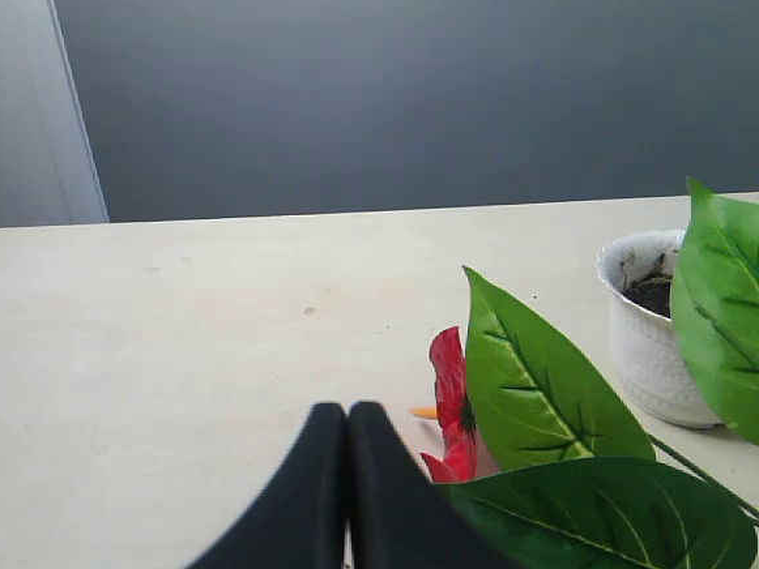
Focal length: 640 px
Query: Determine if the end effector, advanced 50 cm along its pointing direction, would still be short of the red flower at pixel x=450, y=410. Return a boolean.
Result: False
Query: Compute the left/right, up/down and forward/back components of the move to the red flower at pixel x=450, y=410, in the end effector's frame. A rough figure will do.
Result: It's 6 cm to the right, 12 cm down and 21 cm forward in the gripper's frame.
